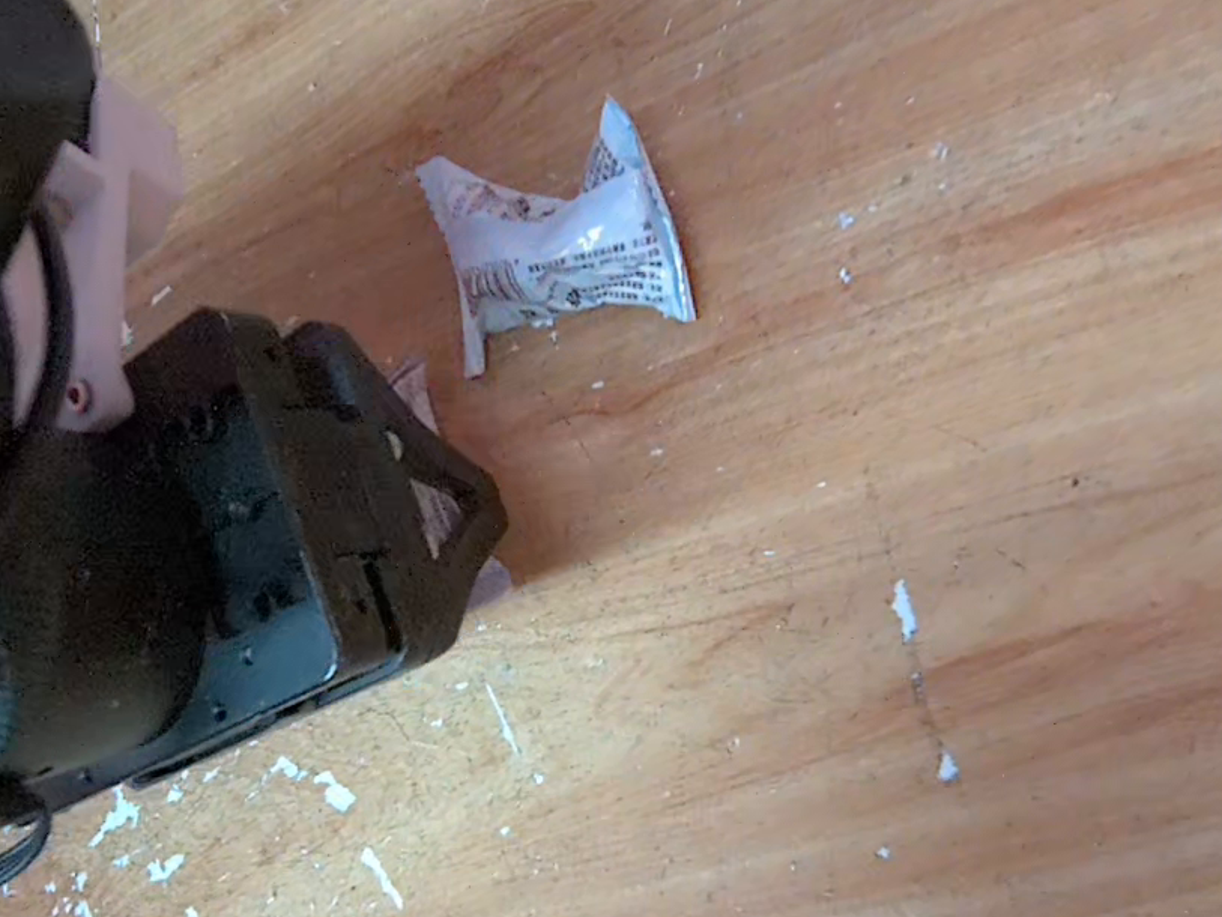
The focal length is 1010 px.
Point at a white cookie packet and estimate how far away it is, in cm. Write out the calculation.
Pixel: (547, 254)
Edges: (452, 261), (667, 206)
Size in pixels = √((667 − 452)² + (261 − 206)²) = 222 px
Actual size ≈ 5.8 cm
Distance from the camera = focal length × actual size / size in pixels = 1010 × 5.8 / 222 = 26.4 cm
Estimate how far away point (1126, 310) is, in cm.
22.1
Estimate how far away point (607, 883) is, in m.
0.24
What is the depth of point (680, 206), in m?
0.28
